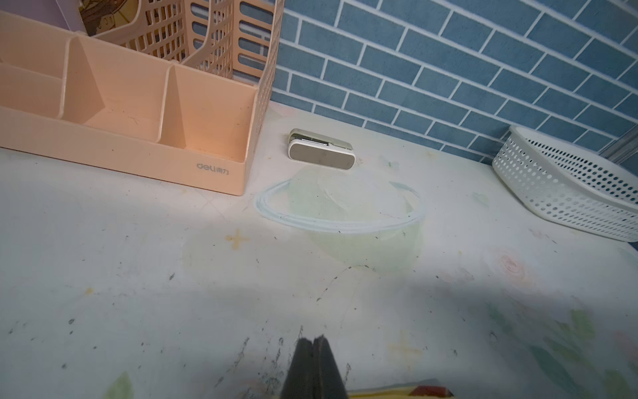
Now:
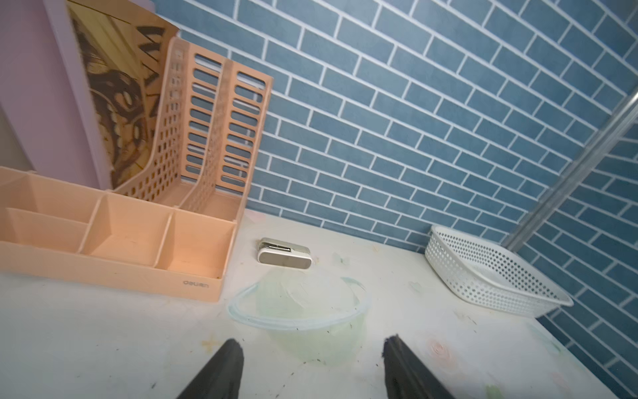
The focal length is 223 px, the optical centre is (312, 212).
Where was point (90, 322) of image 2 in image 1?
[91, 206]
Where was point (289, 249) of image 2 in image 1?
[327, 144]
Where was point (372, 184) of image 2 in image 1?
[438, 62]
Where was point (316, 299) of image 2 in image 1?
[360, 201]
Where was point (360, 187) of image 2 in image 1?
[421, 67]
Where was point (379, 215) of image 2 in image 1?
[439, 111]
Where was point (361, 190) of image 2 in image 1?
[420, 72]
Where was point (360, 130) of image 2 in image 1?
out of view
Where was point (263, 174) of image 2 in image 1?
[291, 50]
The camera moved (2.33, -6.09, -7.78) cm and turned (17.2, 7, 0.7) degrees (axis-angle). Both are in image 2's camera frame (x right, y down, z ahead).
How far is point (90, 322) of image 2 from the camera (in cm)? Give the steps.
In image 1: (91, 206)
Lens distortion: small, but non-square pixels can throw off triangulation
Depth ≈ 24.9 cm
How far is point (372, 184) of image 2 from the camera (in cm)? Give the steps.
In image 1: (438, 62)
Lens distortion: small, but non-square pixels can throw off triangulation
Depth ≈ 60.6 cm
